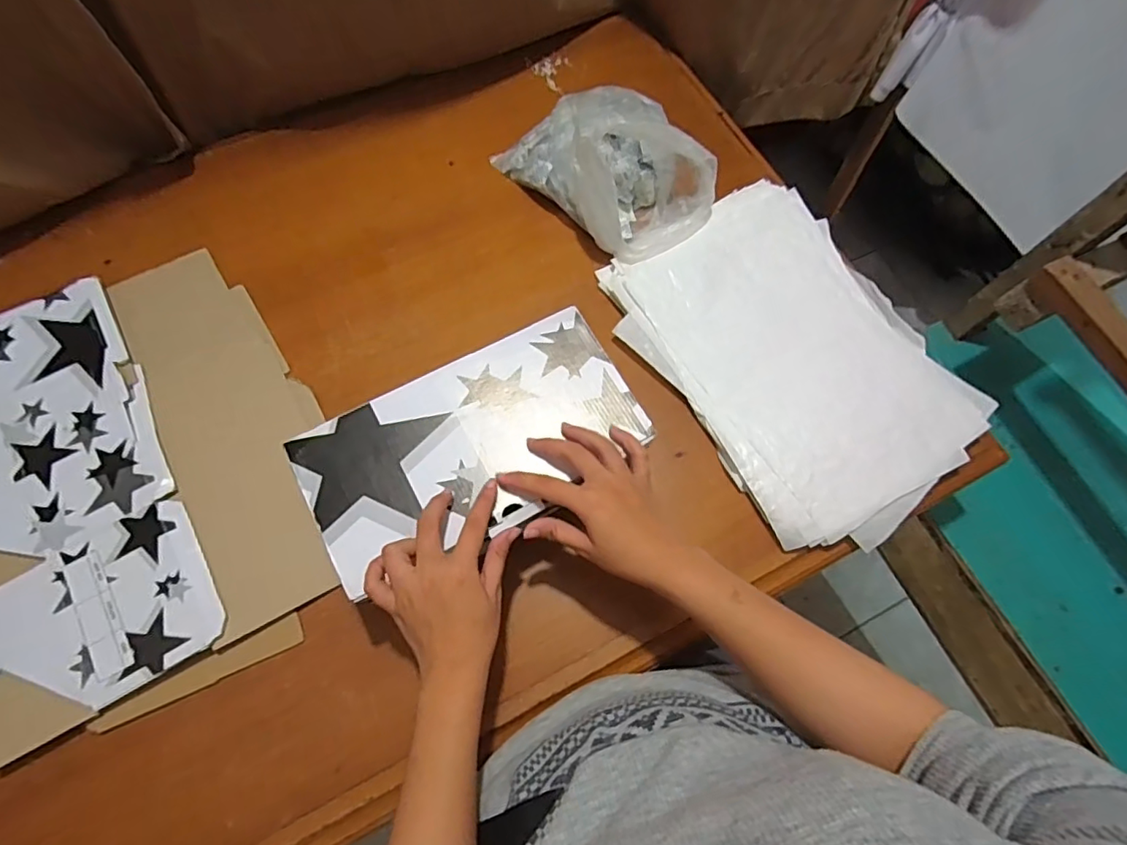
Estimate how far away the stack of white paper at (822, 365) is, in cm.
59.9
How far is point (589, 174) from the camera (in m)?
0.585
